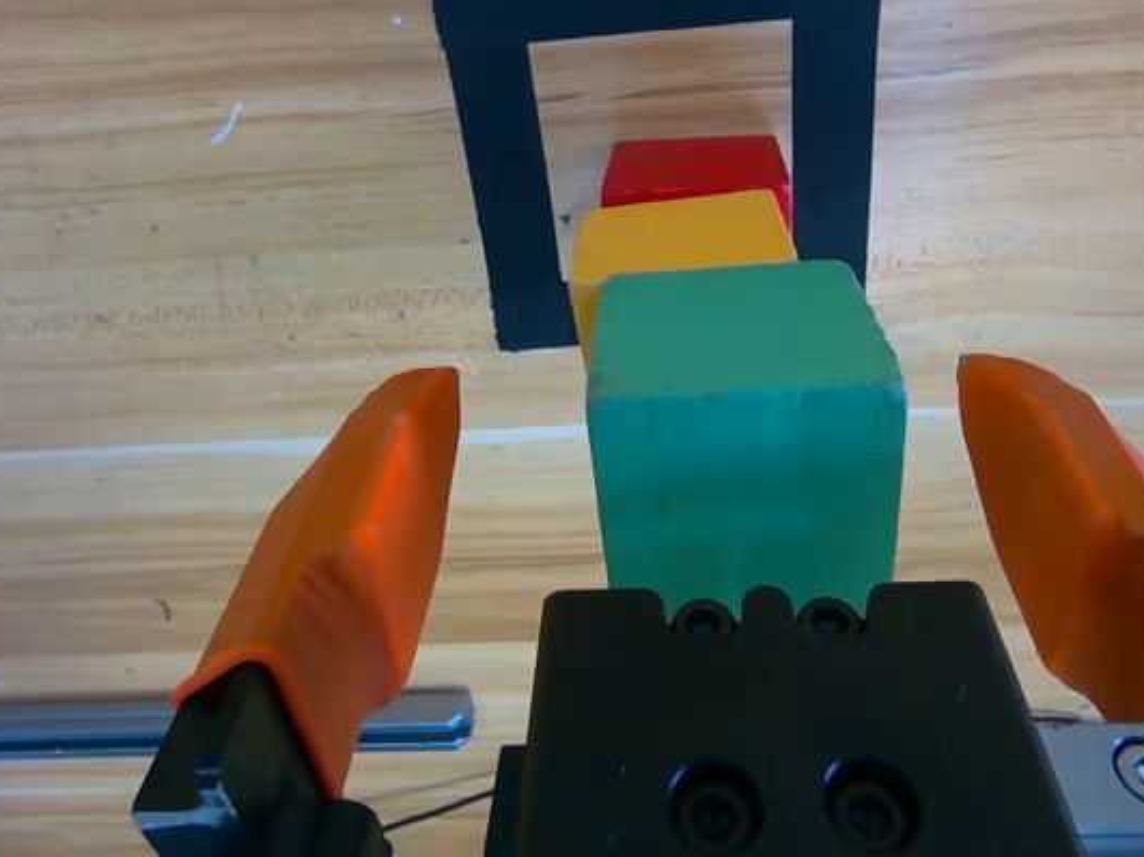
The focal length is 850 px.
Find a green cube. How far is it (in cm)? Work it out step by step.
Location: (748, 399)
Endpoints: (592, 447), (904, 431)
Size in pixels = √((904 − 592)² + (447 − 431)²) = 312 px
True size ≈ 4.0 cm
Distance = focal length × true size ÷ size in pixels = 850 × 4.0 ÷ 312 = 10.9 cm
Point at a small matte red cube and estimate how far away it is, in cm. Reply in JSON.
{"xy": [651, 169], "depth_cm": 19.1}
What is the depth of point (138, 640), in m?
0.304
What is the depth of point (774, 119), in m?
0.207
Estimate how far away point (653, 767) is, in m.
0.065
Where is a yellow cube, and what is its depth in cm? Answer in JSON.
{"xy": [733, 227], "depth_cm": 16.0}
